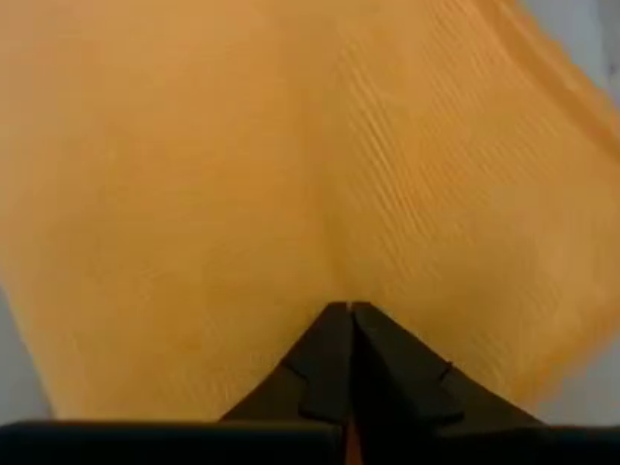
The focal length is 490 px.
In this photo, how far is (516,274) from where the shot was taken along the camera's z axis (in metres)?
0.114

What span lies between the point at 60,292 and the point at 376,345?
0.071 m

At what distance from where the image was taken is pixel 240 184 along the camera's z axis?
0.114m

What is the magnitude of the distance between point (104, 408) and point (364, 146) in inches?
3.27

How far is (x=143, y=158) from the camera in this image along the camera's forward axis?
113 mm

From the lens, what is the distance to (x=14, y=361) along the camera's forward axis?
10.3cm

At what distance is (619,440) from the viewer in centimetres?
3.5

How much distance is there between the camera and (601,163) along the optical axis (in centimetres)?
12.2

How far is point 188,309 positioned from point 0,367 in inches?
1.65

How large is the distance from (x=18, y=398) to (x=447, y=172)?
0.357 ft

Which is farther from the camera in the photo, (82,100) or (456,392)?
(82,100)

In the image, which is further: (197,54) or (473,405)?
(197,54)

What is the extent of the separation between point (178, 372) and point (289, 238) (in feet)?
0.126

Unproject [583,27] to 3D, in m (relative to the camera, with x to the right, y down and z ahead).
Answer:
(0.072, -0.054, 0.130)

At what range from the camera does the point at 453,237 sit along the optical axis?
0.115 meters

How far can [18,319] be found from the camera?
105 millimetres

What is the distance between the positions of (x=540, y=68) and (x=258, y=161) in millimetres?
76

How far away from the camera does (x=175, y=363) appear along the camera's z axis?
0.105 m

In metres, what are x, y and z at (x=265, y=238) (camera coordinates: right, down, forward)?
(-0.010, 0.001, 0.112)

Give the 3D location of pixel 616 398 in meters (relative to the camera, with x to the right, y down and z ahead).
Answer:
(0.070, 0.038, 0.110)
